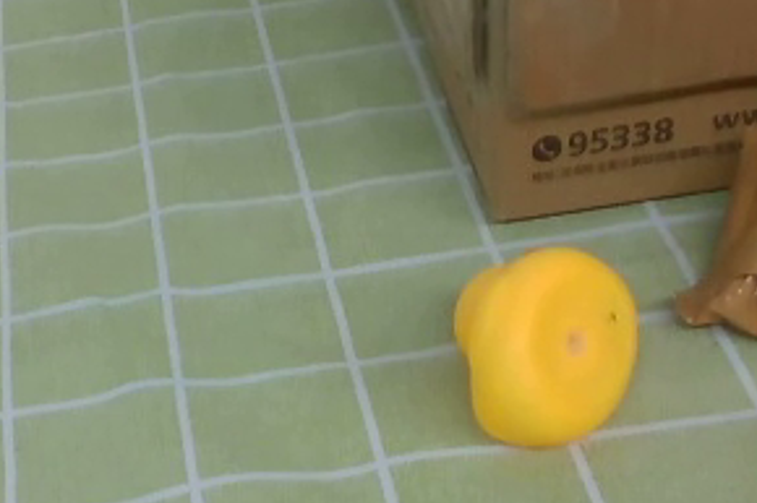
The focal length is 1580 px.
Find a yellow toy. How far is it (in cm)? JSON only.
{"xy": [549, 345], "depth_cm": 36.8}
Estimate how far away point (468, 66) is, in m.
0.454
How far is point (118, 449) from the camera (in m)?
0.395
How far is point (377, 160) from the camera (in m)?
0.489
